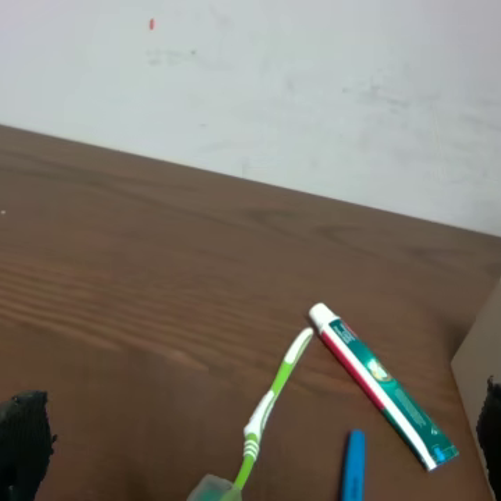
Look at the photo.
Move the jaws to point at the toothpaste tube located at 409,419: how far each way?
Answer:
right by 10.2 cm, down by 16.1 cm
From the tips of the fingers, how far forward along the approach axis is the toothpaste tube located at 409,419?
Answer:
approx. 15.0 cm
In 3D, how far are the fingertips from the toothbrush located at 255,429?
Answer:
approx. 19.7 cm
